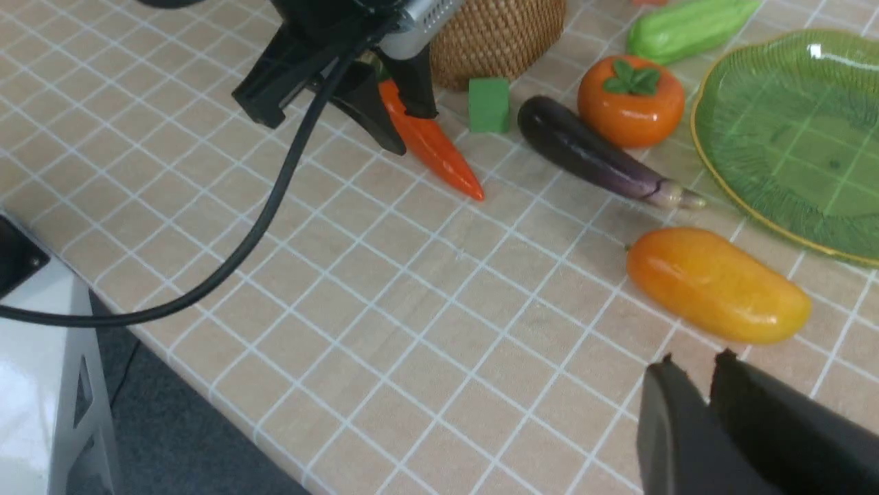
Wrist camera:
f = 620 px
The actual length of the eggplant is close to 15.1 centimetres.
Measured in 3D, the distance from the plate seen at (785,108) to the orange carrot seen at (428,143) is 32.5 centimetres.
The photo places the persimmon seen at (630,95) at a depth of 51.1 centimetres.
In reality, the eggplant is 3.5 centimetres wide.
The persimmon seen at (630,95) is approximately 8.8 centimetres in width.
